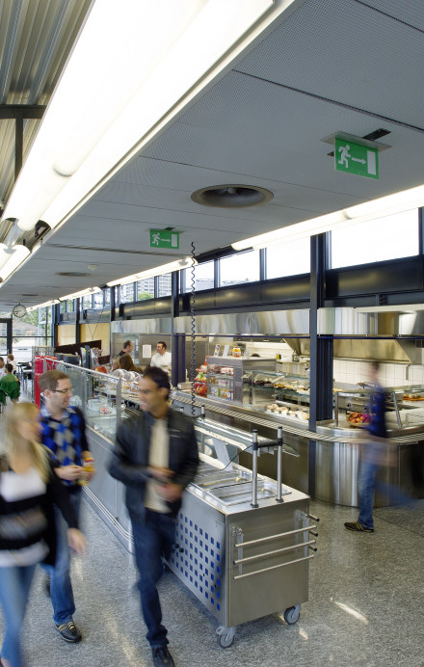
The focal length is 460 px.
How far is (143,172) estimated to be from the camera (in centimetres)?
297

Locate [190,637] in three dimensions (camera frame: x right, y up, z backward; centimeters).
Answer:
(-14, -197, -295)

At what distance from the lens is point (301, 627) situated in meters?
3.07

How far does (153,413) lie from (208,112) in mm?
1669

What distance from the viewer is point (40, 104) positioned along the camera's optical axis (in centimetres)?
433

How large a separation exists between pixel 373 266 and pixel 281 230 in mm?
1350

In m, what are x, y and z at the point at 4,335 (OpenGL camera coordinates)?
(-10.26, -0.12, -22.50)

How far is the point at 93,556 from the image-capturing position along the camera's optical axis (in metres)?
4.05

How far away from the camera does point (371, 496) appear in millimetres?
4551

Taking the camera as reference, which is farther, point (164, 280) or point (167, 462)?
point (164, 280)

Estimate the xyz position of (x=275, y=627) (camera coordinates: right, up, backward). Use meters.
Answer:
(0.43, -1.99, -3.08)

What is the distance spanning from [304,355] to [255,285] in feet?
5.95

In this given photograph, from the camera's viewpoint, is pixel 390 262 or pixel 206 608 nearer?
pixel 206 608

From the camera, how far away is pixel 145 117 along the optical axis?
2244mm

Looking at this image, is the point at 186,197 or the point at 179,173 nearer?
the point at 179,173

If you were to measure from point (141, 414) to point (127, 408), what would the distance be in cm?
211

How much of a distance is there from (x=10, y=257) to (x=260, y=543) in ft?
16.9

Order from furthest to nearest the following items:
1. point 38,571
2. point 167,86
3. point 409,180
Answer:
point 38,571 → point 409,180 → point 167,86

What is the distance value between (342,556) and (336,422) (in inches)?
69.0

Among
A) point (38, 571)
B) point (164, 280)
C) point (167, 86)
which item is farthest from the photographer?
point (164, 280)

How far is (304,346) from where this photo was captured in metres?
8.45

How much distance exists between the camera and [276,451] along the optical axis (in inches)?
130

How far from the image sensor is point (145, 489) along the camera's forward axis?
2.62 m
